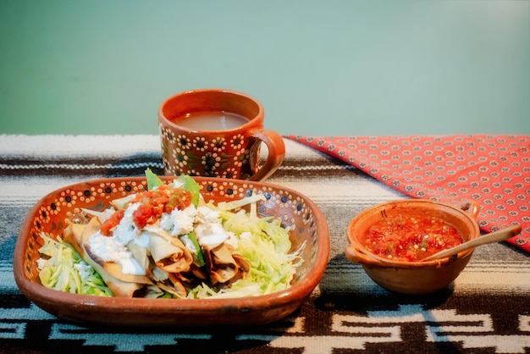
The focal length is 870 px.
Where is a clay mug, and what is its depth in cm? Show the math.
Location: (216, 136)
Endpoints: (158, 121), (284, 152)
Size in pixels = √((284 − 158)² + (152 − 121)²) = 130 px
Real size ≈ 12.5 cm
Distance = focal length × real size ÷ size in pixels = 870 × 12.5 ÷ 130 = 83.7 cm
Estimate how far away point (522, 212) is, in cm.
86.6
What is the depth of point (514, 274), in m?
0.779
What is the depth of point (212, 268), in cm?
71.2
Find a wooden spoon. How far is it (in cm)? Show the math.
Location: (477, 242)
Endpoints: (422, 260), (520, 228)
Size in pixels = √((520 − 422)² + (260 − 228)²) = 103 px
Real size ≈ 7.9 cm
Distance = focal length × real size ÷ size in pixels = 870 × 7.9 ÷ 103 = 66.7 cm
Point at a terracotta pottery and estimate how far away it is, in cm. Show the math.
Location: (173, 309)
Endpoints: (15, 258), (328, 256)
Size in pixels = √((328 − 15)² + (258 − 256)²) = 313 px
Real size ≈ 25.0 cm
Distance = focal length × real size ÷ size in pixels = 870 × 25.0 ÷ 313 = 69.5 cm
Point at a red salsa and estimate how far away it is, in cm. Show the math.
Location: (410, 237)
Endpoints: (361, 240), (460, 235)
Size in pixels = √((460 − 361)² + (240 − 235)²) = 99 px
Real size ≈ 8.5 cm
Distance = focal length × real size ÷ size in pixels = 870 × 8.5 ÷ 99 = 74.7 cm
